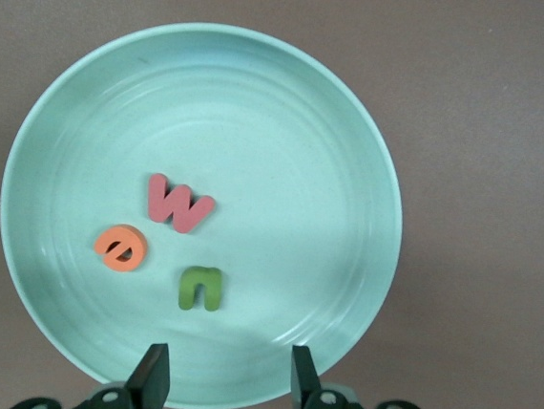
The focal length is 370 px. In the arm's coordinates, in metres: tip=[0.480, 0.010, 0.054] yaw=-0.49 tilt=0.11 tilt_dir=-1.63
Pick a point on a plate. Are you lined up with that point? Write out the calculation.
Plate: at (220, 109)
Where the gripper would land: (232, 311)
Offset right in the image ≈ -0.003 m
Offset up in the image ≈ 0.114 m
Image right, in the arm's axes = (cos(yaw), sin(yaw)) = (cos(-0.49), sin(-0.49)) = (0.882, -0.471)
Image up, in the arm's axes = (-sin(yaw), cos(yaw)) = (0.471, 0.882)
Move = offset right · image right + offset up · image up = -0.003 · (0.882, -0.471) + 0.114 · (0.471, 0.882) = (0.051, 0.102) m
Goal = tip + move = (0.480, 0.010) + (0.051, 0.102) = (0.531, 0.112) m
Distance to move = √(0.051² + 0.102²) = 0.114 m
Lined up (within 0.02 m)? 0.114 ≥ 0.02, so no
